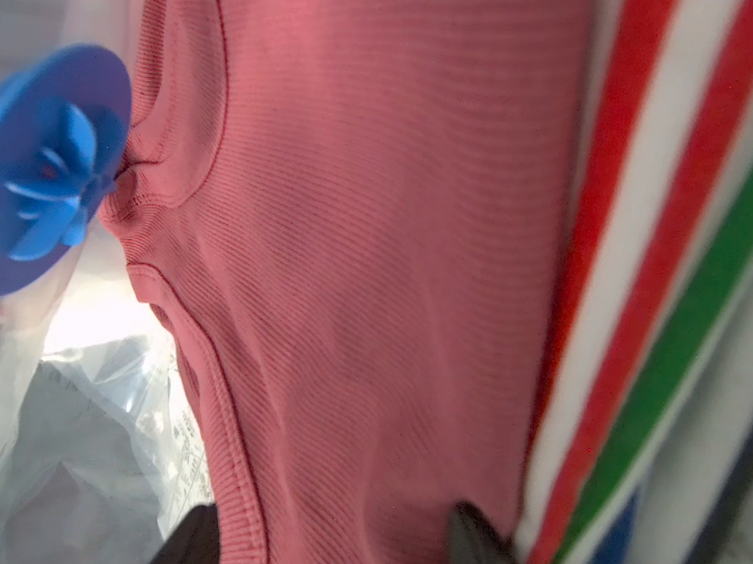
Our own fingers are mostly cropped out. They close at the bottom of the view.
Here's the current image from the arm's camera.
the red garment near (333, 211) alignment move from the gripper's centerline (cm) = left by 0.2; up by 4.8
